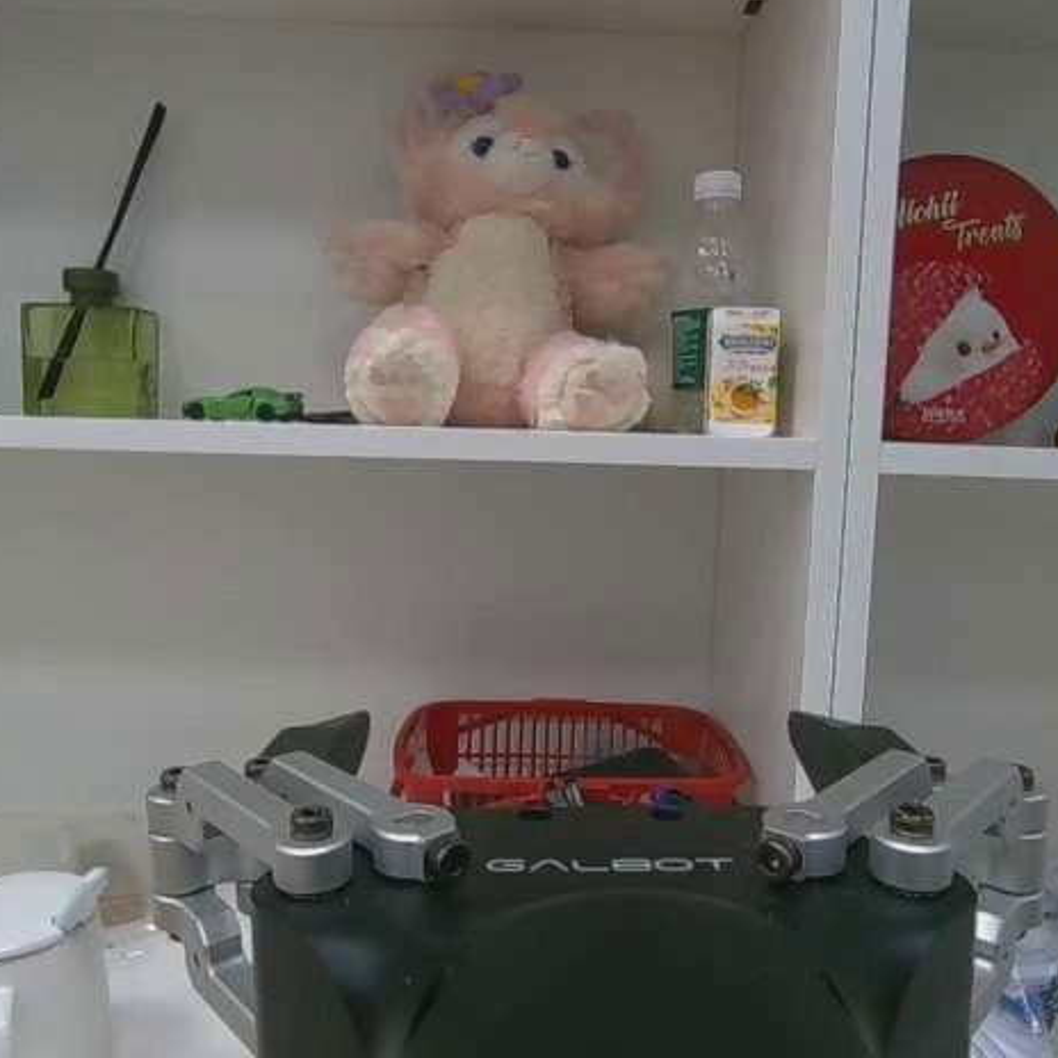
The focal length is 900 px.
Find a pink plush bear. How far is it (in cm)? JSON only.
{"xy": [509, 265], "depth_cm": 62.4}
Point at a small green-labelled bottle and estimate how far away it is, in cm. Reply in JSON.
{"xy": [87, 350], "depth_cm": 69.9}
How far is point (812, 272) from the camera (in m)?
0.532
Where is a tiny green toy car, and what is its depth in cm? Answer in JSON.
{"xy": [254, 402], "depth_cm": 60.7}
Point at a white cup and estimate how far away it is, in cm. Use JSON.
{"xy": [7, 956], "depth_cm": 41.8}
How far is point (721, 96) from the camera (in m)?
0.724
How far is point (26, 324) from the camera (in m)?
0.692
